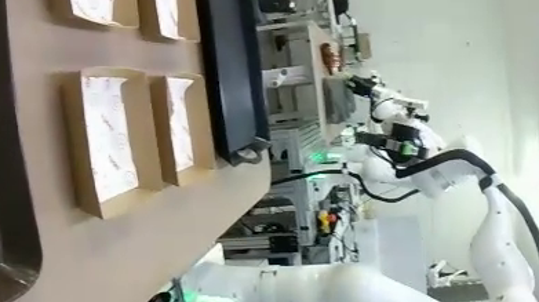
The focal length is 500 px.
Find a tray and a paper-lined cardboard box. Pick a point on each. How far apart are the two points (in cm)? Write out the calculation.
Tray: pixel (226, 0), depth ~ 94.1 cm
Paper-lined cardboard box: pixel (106, 101), depth ~ 52.3 cm
Offset in the image plane ~ 28.7 cm
Depth offset = 94.1 - 52.3 = 41.8 cm
Straight-line distance = sqrt(offset in the image plane**2 + depth offset**2) = sqrt(28.7**2 + 41.8**2) = 50.7 cm
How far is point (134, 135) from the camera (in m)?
0.575
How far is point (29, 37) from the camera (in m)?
0.407
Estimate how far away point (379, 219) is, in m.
2.711
